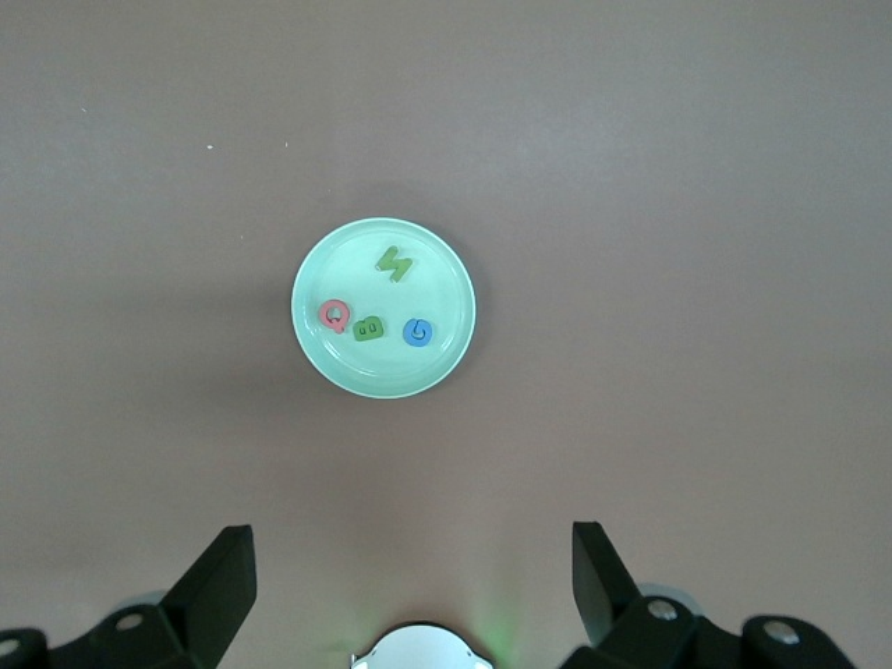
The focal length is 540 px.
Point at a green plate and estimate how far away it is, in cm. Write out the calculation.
Location: (382, 298)
Endpoints: (291, 308), (474, 308)
Size in the image = 474 − 291 = 183 px
Physical size ≈ 19.7 cm
Distance = focal length × physical size ÷ size in the image = 540 × 19.7 ÷ 183 = 58.1 cm
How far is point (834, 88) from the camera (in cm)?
54.9
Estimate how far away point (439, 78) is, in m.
0.550
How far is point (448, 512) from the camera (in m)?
0.663
